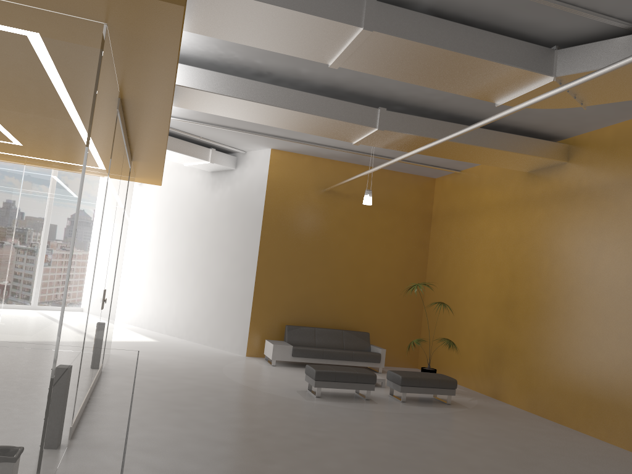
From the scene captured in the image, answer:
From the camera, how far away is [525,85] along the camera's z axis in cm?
601

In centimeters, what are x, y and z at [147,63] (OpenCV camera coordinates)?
(-134, -138, 436)

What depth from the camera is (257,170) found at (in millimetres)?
12169

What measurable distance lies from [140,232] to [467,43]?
1190 centimetres

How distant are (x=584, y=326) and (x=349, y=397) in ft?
12.0

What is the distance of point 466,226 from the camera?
11.5m

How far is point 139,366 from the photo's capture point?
29.9 ft

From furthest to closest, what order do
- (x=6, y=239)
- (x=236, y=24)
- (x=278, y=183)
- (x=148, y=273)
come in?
(x=148, y=273) > (x=278, y=183) > (x=236, y=24) > (x=6, y=239)

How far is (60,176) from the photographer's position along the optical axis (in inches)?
141

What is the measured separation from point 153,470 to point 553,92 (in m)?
5.00

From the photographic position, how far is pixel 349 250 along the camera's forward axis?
40.5 ft

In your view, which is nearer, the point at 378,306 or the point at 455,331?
the point at 455,331

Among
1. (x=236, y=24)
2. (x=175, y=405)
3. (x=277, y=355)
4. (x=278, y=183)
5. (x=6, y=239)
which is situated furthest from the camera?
(x=278, y=183)

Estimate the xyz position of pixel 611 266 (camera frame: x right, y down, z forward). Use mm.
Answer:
(4183, 414, 7737)

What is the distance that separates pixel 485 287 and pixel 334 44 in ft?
21.6

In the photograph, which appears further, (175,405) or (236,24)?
(175,405)

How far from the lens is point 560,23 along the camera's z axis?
539cm

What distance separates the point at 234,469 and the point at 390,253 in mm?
8377

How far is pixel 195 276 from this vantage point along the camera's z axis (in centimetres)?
1320

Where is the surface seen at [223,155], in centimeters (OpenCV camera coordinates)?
(-211, -186, 1244)

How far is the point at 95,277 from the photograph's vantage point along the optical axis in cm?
544

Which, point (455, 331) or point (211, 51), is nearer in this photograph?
point (211, 51)

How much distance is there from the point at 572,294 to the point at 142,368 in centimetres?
692
